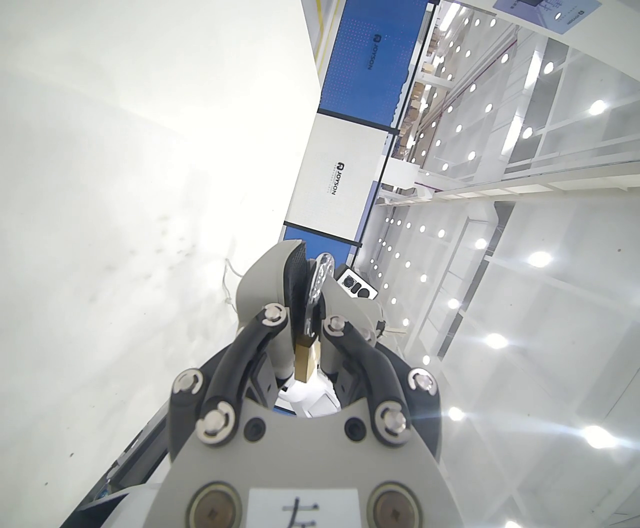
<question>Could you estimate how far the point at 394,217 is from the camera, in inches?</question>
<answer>264.8in</answer>
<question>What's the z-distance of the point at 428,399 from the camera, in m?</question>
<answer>0.069m</answer>
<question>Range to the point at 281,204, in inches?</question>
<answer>23.5in</answer>
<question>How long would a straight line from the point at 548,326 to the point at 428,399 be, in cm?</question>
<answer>490.0cm</answer>
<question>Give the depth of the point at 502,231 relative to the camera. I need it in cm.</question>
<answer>426.2cm</answer>
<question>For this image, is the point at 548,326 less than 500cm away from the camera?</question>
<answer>Yes</answer>
